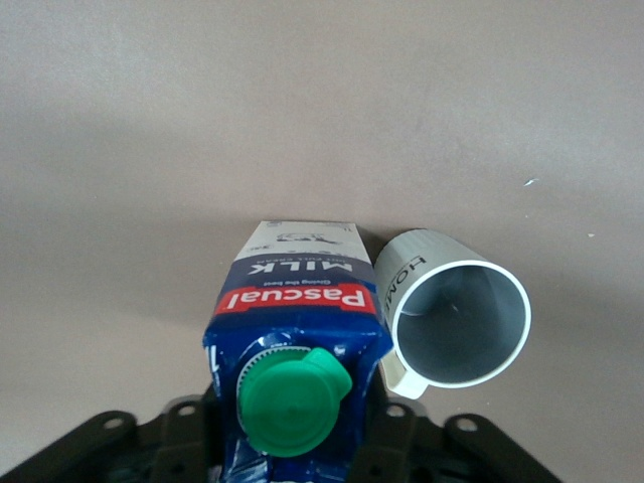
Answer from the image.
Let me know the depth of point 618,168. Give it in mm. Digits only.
290
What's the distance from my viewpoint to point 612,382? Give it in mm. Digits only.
337
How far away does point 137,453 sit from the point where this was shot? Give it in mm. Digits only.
105
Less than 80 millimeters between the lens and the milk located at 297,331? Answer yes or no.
no
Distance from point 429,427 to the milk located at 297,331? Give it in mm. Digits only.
48
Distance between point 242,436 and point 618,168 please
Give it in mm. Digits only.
321
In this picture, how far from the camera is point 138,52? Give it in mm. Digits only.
260
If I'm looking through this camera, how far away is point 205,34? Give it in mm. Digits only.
258
